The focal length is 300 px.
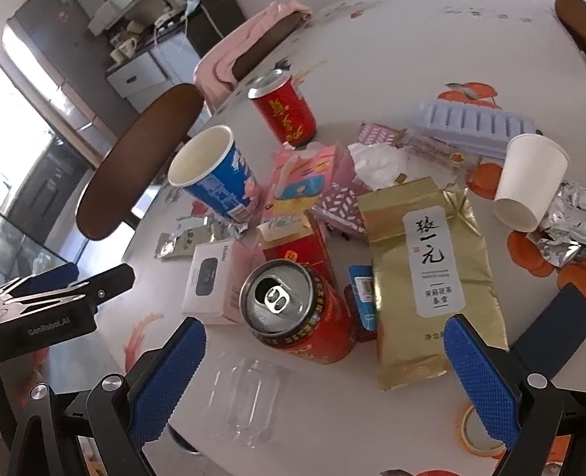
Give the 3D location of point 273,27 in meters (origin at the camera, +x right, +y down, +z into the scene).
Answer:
(-0.081, -0.656, 0.763)

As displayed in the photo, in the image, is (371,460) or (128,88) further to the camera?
(128,88)

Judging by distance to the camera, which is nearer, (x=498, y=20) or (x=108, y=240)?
(x=498, y=20)

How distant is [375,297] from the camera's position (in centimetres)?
23.8

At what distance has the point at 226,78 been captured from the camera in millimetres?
702

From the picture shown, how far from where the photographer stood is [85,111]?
1460mm

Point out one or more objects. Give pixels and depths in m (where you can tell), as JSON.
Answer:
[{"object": "white paper cup", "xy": [531, 183], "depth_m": 0.206}, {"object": "tape roll", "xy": [480, 431]}, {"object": "lilac ice tray", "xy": [473, 124], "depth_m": 0.301}, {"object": "gold tea pouch", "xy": [426, 271], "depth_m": 0.226}]

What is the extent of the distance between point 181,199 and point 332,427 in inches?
16.70

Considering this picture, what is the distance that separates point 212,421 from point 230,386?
48 millimetres

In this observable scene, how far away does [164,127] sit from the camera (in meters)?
0.676

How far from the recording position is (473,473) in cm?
15.4

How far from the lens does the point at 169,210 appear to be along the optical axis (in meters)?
0.495

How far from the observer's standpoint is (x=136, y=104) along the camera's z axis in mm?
1629

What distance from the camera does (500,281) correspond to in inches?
8.95

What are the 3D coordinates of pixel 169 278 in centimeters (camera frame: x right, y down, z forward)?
(-18.1, 5.8, 40.7)

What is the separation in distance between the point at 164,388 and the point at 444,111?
402 millimetres

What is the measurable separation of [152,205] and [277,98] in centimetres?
33.7

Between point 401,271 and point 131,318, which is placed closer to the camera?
point 401,271
